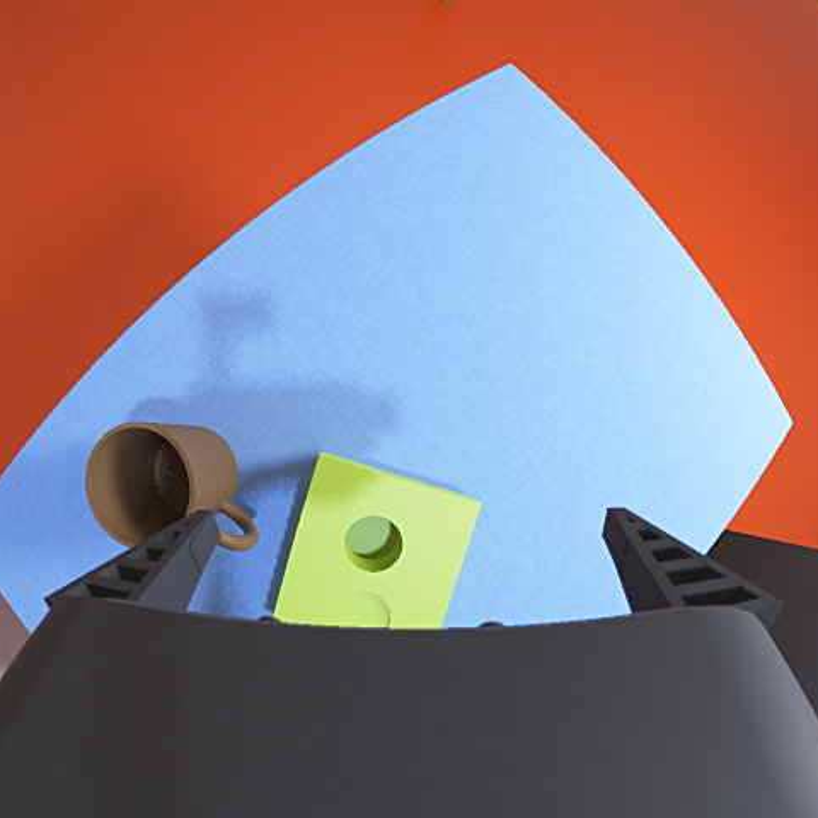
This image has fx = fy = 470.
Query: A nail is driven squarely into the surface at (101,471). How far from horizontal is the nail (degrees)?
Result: 0
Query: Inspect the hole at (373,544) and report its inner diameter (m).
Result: 0.040
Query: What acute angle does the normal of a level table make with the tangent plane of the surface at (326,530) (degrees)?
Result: 90
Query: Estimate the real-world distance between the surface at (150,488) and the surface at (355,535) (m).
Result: 0.161
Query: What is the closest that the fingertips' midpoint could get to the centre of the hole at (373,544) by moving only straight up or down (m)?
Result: 0.049
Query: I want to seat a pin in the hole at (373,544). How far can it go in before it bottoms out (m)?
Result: 0.035
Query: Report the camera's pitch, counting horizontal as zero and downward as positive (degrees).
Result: 82
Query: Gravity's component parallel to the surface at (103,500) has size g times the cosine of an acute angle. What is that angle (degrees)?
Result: 0
